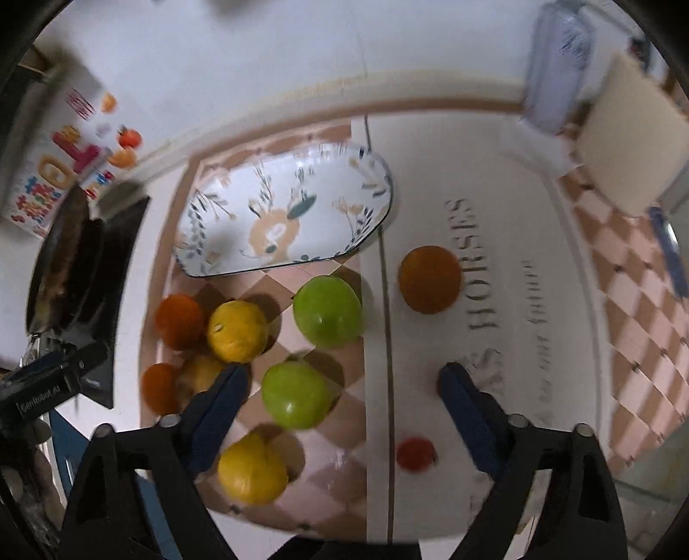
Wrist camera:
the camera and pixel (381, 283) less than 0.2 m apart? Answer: No.
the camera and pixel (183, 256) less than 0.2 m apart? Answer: No.
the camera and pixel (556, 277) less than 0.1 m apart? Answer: No.
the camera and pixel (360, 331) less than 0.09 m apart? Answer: No.
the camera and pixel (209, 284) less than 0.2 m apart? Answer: No.
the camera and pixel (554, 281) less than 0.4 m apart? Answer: Yes.
